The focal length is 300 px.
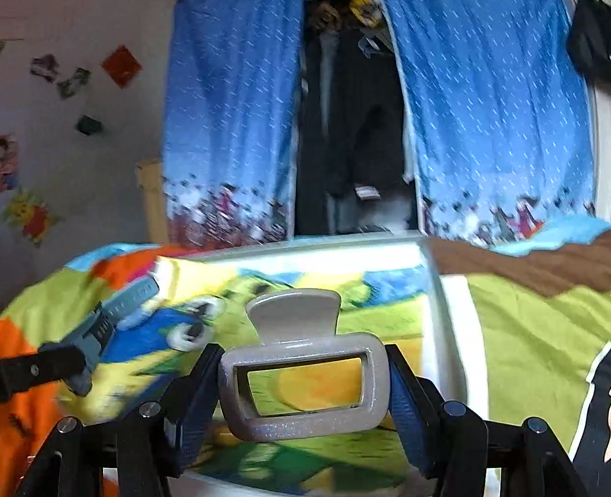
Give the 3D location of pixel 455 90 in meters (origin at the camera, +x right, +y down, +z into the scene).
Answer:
(0.459, -0.497, 0.761)

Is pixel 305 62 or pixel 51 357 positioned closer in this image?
pixel 51 357

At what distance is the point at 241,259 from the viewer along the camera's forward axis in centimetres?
36.5

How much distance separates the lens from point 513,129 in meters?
0.71

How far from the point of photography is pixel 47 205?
1.44 meters

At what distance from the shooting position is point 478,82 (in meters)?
0.72

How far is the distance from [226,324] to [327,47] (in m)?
0.96

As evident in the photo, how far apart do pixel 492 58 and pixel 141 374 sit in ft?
3.70

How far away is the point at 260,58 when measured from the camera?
90.4cm

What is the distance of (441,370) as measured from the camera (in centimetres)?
18.1

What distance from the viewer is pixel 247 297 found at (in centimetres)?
32.6

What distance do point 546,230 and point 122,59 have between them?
2.83 metres

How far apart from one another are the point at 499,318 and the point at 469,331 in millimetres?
37

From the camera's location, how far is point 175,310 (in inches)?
13.33

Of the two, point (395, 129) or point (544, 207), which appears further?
point (395, 129)

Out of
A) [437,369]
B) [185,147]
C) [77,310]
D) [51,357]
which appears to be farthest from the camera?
[185,147]

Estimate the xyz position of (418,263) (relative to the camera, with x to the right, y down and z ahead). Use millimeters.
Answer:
(115, 14, 291)
